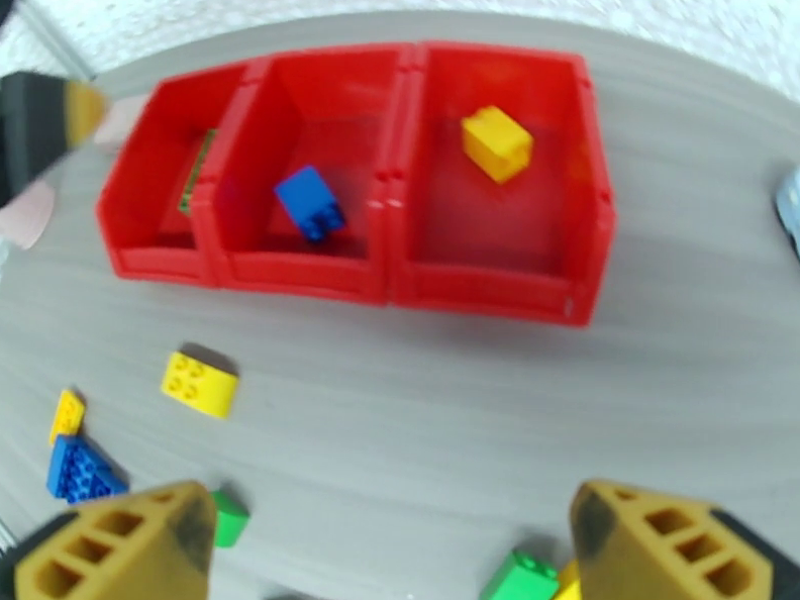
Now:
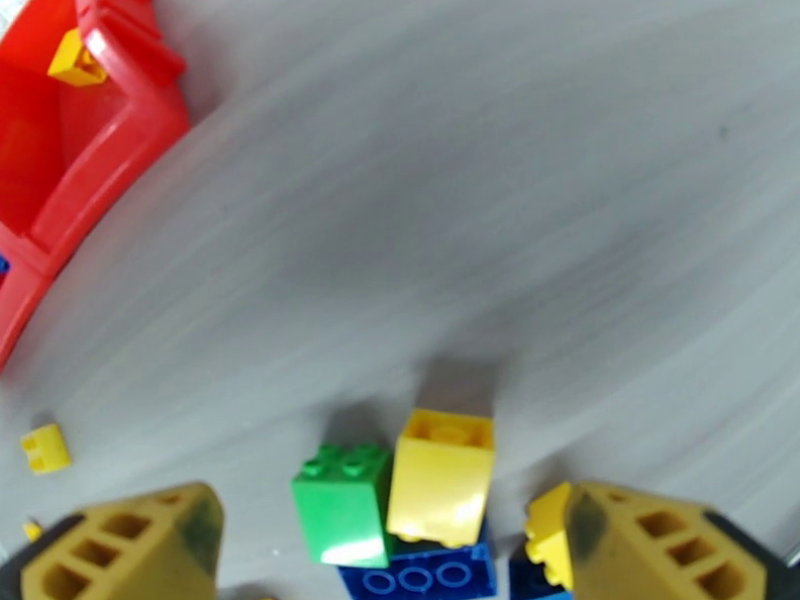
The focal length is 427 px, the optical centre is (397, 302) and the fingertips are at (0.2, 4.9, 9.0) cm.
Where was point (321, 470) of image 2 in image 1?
[534, 565]
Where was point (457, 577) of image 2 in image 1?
out of view
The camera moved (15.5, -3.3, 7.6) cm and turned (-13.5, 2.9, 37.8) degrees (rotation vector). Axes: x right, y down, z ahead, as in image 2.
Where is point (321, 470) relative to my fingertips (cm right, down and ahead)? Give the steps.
Same point in image 1: (534, 565)
Lens distortion: too large to triangulate
Depth ≈ 14.5 cm
Right of the camera ≈ -2.8 cm
Down from the camera ≈ 6.1 cm
Offset = (right, down, depth) − fingertips = (-2.8, 6.1, 14.5) − (0.2, 4.9, 9.0) = (-3.0, 1.2, 5.5) cm
Between the fingers? no
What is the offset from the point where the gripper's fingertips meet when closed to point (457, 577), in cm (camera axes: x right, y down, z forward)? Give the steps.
Same point in image 1: out of view, so can't triangulate
Depth ≈ 14.2 cm
Right of the camera ≈ 2.4 cm
Down from the camera ≈ 11.1 cm
Offset = (right, down, depth) − fingertips = (2.4, 11.1, 14.2) − (0.2, 4.9, 9.0) = (2.2, 6.2, 5.2) cm
Between the fingers? no
